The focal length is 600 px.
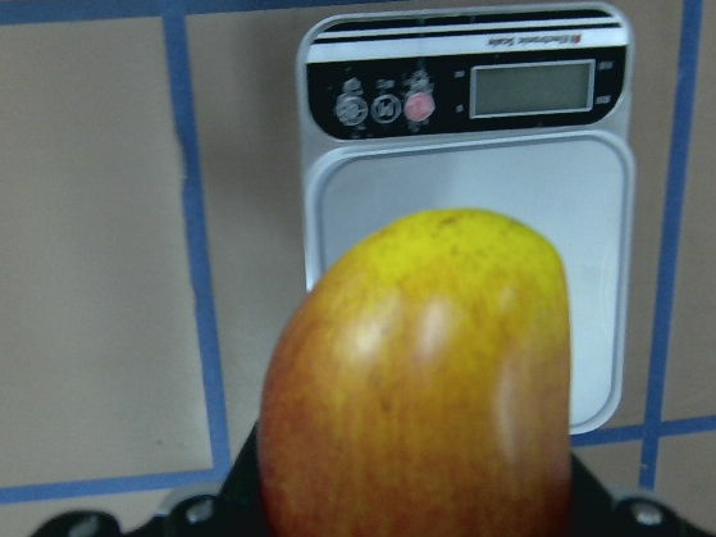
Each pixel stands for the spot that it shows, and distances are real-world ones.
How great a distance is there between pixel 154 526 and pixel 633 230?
0.961 feet

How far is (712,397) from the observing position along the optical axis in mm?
366

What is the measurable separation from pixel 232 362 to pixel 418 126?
156 millimetres

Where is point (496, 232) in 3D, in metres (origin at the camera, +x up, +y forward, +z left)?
(0.007, 0.125, -0.029)

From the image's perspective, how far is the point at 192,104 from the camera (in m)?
0.28

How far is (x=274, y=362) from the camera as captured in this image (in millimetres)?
128

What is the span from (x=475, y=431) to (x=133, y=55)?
0.769 ft

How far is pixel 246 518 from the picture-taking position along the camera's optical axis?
0.353 feet

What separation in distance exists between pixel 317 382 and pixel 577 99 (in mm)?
212

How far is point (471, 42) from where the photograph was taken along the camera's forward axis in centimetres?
25.9

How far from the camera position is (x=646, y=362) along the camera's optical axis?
35.2cm

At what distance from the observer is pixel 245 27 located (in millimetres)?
267

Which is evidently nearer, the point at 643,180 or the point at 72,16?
the point at 72,16

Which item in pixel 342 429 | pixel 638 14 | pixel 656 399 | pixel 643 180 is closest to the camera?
pixel 342 429

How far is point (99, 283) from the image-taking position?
11.70 inches

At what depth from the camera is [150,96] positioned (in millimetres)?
272

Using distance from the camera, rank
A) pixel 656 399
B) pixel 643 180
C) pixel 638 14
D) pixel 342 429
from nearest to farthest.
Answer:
pixel 342 429
pixel 638 14
pixel 643 180
pixel 656 399

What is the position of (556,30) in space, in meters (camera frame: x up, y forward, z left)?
(0.105, 0.261, -0.087)

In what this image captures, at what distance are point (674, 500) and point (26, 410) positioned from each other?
1.284 ft

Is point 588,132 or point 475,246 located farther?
point 588,132

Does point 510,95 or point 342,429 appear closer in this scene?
point 342,429

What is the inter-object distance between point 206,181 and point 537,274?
7.97 inches

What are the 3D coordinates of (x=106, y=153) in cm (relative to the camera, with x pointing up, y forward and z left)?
(5.4, 27.8, 11.8)
